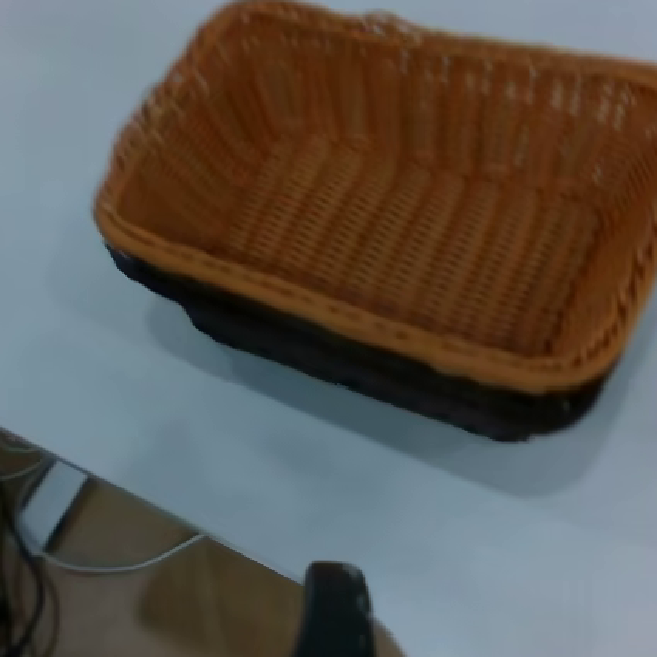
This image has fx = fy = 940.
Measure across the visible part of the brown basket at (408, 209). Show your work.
Actual size ≈ 29.9 cm
Edges: (144, 102), (655, 280)
Size in pixels = sqrt((655 - 144)^2 + (280 - 102)^2) = 541 px
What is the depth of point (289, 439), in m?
0.59
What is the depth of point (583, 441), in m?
0.55
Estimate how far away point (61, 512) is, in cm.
149.3
